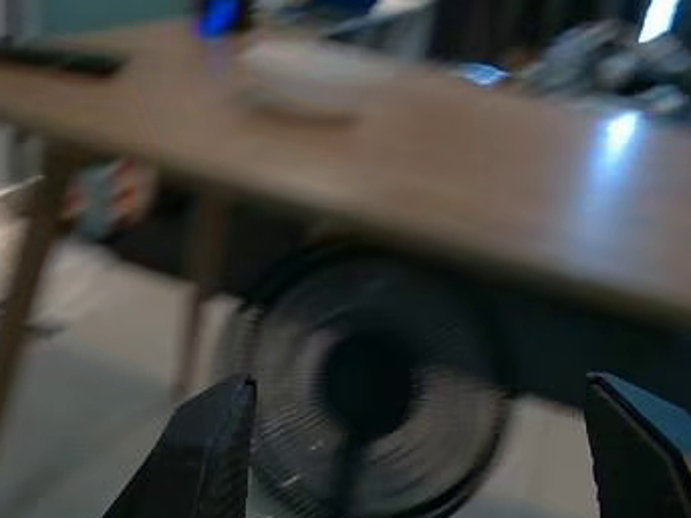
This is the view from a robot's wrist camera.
1. What's the z-distance of the surface at column 270, row 281 from the camera? In centimetres, please.
91.6
2. How much extra depth does the surface at column 534, row 115 have over the surface at column 337, row 516? In centimetres, please.
16.9
3. How distant is the surface at column 369, row 315 from the surface at column 270, row 281? In centimetres, please.
11.7
4. How far is the surface at column 534, row 115 to the surface at column 337, row 516? In centimetres, please.
54.2
5. How far off is the surface at column 81, row 95 from whoever took this picture? In centimetres, please.
81.4
6. Is the surface at column 466, row 315 nearer than 200 cm to the camera or not? (yes/no)
yes
7. What distance separates the surface at column 476, row 387 from the camera? In centimetres, please.
87.8
8. Work out how far the surface at column 369, row 315 is from the camera's viewpoint. In centimetres, please.
90.1
